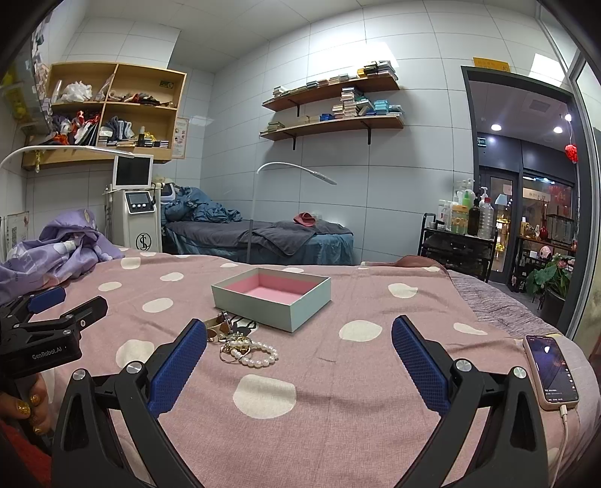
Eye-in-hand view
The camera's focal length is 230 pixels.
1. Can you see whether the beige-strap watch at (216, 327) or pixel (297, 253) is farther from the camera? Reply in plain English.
Given the beige-strap watch at (216, 327) and pixel (297, 253), the farther one from the lens is pixel (297, 253).
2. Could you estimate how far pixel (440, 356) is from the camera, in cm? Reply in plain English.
From the viewpoint of this photo, pixel (440, 356) is 7.1 centimeters away.
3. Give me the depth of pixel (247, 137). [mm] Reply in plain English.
The estimated depth of pixel (247, 137) from the camera is 2216 millimeters.
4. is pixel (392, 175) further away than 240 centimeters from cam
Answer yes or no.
No.
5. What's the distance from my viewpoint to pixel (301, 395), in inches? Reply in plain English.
The distance between the lens and pixel (301, 395) is 8.0 inches.
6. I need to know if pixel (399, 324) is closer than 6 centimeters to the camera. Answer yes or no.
No.
